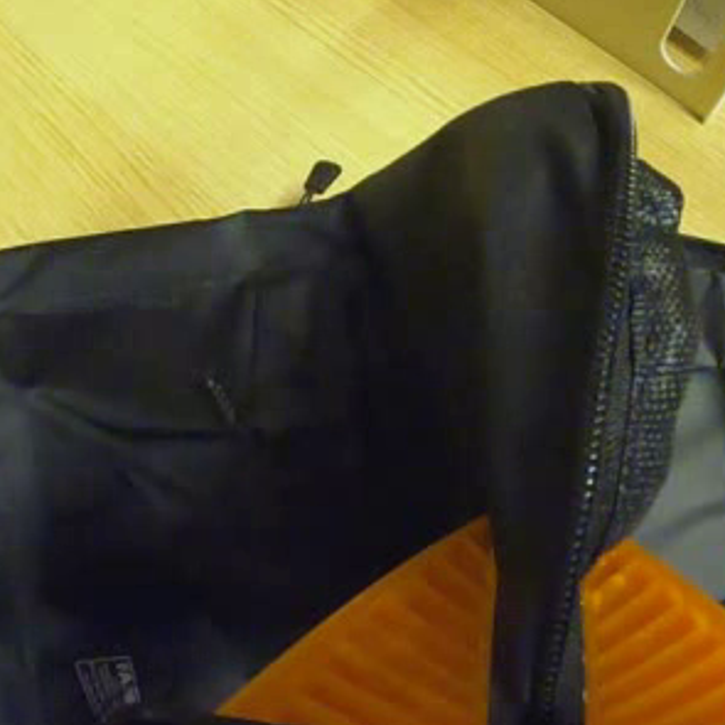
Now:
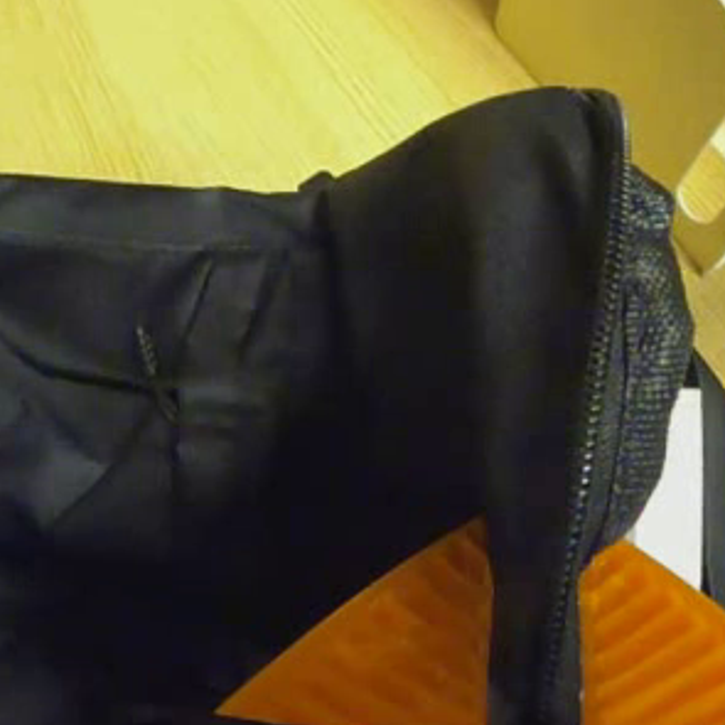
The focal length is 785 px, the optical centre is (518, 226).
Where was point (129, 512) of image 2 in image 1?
[275, 497]
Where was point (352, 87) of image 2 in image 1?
[310, 23]
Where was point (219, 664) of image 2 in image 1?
hidden
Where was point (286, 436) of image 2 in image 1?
[393, 382]
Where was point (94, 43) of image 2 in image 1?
[46, 57]
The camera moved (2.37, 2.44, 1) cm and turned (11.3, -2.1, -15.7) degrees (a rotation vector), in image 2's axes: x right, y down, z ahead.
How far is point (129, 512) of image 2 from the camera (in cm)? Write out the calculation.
In image 1: (275, 497)
Lens distortion: too large to triangulate
Estimated depth ≈ 25.9 cm
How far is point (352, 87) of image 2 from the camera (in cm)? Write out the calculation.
In image 1: (310, 23)
Lens distortion: too large to triangulate
Estimated depth ≈ 44.5 cm
